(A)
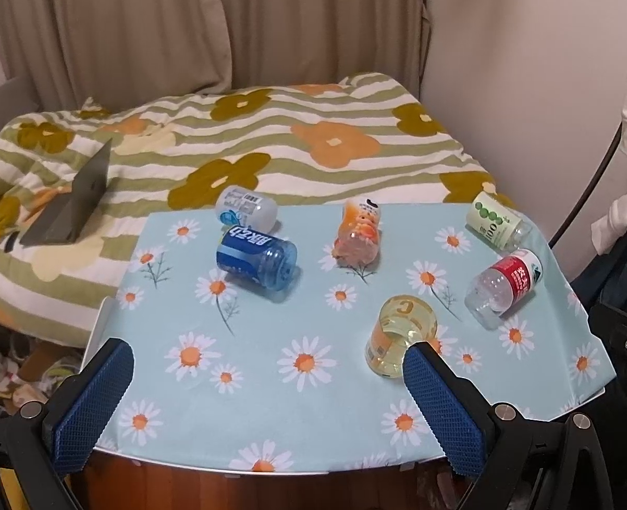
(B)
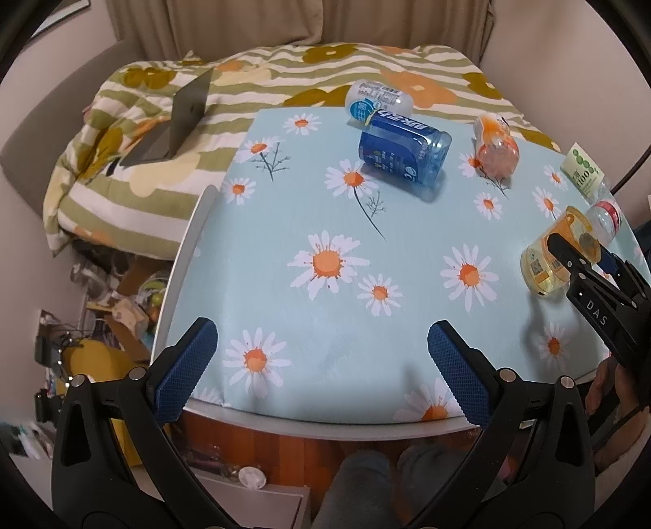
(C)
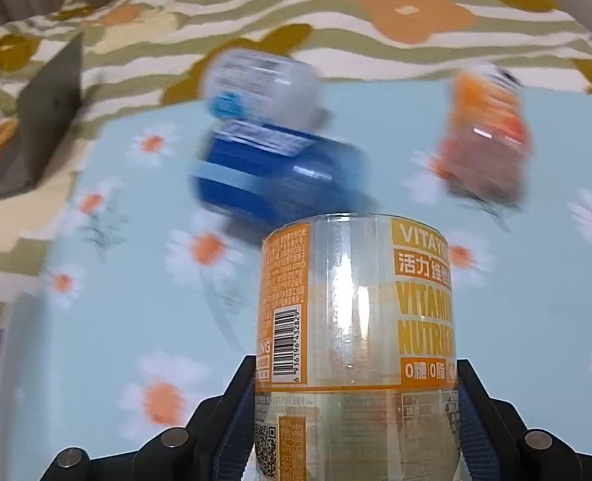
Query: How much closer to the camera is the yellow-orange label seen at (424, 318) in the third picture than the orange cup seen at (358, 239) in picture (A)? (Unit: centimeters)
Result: 32
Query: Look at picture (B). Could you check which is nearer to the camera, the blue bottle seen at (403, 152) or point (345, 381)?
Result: point (345, 381)
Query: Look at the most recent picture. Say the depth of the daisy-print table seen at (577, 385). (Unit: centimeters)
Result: 16
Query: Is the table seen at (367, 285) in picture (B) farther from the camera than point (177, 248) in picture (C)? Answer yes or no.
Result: no
